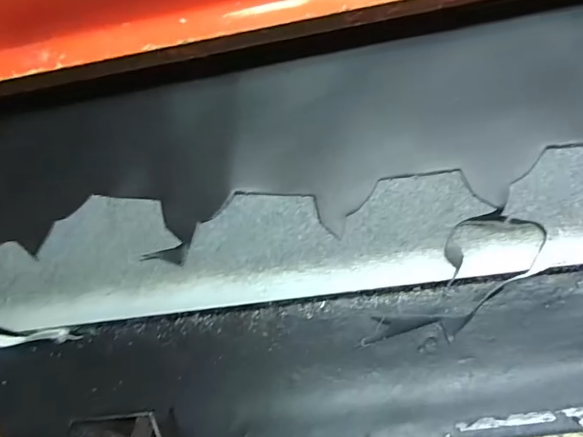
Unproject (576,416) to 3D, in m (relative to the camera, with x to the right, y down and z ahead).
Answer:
(0.246, 0.172, 0.347)

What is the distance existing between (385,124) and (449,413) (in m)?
0.27

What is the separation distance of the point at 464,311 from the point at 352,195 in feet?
0.51

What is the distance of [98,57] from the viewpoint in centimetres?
42.1

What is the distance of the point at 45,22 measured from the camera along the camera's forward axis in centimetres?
40.7

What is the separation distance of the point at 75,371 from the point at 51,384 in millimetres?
27

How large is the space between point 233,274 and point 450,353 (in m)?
0.22

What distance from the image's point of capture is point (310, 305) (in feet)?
1.43

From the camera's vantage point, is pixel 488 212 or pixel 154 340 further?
pixel 154 340

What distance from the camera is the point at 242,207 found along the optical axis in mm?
437

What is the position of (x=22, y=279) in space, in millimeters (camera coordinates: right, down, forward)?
(-266, 62, 469)

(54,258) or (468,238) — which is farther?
(54,258)

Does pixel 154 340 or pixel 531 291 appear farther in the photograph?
pixel 154 340

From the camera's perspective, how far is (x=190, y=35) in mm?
401

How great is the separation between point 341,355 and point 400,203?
0.16 metres

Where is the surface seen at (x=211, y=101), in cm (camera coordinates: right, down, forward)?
(-7.8, -11.7, 45.3)

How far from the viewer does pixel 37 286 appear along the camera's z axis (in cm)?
46.2

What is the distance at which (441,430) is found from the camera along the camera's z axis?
0.37m

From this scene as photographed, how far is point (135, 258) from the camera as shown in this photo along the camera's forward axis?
446mm

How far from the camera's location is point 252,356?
438 millimetres

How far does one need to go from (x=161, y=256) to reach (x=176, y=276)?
2.4 cm
